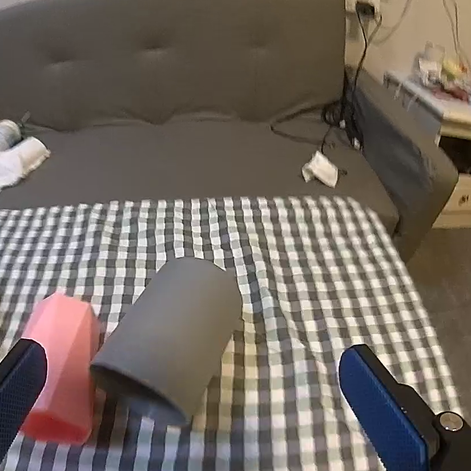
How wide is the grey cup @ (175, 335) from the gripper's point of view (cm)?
6.9 cm or so.

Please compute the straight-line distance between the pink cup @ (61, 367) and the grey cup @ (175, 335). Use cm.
Looks like 7.6 cm.

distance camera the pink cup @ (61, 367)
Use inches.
Estimated at 7.8 in.

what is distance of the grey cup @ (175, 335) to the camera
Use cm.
The camera is 19.9 cm from the grey cup @ (175, 335).

